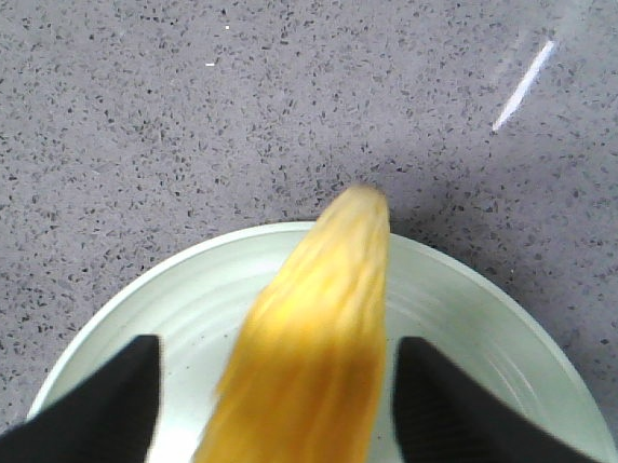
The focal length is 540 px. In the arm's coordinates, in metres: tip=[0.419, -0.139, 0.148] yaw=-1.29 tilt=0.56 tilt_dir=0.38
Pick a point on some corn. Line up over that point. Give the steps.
Corn: at (280, 453)
Where the gripper would land: (282, 376)
Error right in the image ≈ 0.000 m
Error up in the image ≈ -0.017 m
Image right, in the arm's axes = (cos(yaw), sin(yaw)) = (cos(-1.29), sin(-1.29)) = (0.277, -0.961)
Image up, in the arm's axes = (-sin(yaw), cos(yaw)) = (0.961, 0.277)
Move = error right × image right + error up × image up = 0.000 × (0.277, -0.961) + (-0.017) × (0.961, 0.277) = (-0.016, -0.005) m
Target = tip + move = (0.419, -0.139) + (-0.016, -0.005) = (0.403, -0.144) m
Distance to move = √((-0.016)² + (-0.005)²) = 0.017 m
Lined up already (within 0.02 m)? 0.017 < 0.02, so yes
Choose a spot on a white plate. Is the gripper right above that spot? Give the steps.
White plate: at (191, 301)
Where the gripper would land: (282, 376)
Error right in the image ≈ -0.036 m
Error up in the image ≈ 0.023 m
Image right, in the arm's axes = (cos(yaw), sin(yaw)) = (cos(-1.29), sin(-1.29)) = (0.277, -0.961)
Image up, in the arm's axes = (-sin(yaw), cos(yaw)) = (0.961, 0.277)
Move = error right × image right + error up × image up = -0.036 × (0.277, -0.961) + 0.023 × (0.961, 0.277) = (0.012, 0.041) m
Target = tip + move = (0.419, -0.139) + (0.012, 0.041) = (0.431, -0.098) m
Distance to move = √(0.012² + 0.041²) = 0.043 m
Lined up (within 0.02 m)? 0.043 ≥ 0.02, so no
